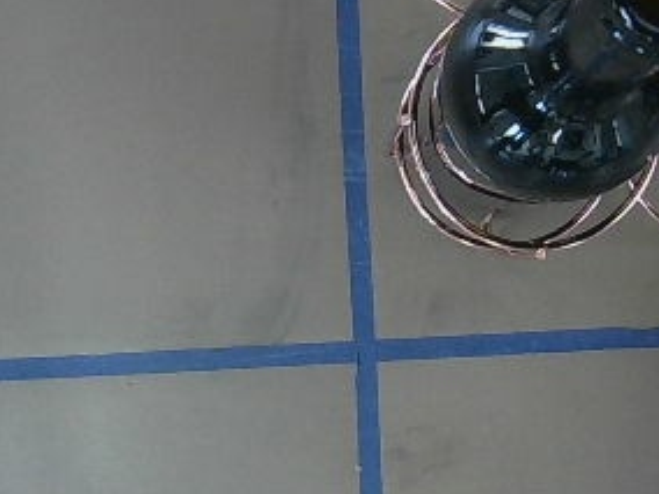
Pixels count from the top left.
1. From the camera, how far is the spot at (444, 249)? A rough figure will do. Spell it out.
forty-eight centimetres
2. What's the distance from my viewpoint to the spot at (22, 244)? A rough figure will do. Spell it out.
forty-eight centimetres
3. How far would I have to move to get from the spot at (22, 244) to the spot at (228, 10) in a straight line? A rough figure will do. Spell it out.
fourteen centimetres
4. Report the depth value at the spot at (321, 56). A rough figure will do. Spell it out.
forty-eight centimetres
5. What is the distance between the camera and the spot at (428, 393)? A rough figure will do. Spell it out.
forty-eight centimetres
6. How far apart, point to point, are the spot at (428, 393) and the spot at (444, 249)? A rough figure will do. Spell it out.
six centimetres
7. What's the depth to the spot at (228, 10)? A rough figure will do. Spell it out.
forty-eight centimetres
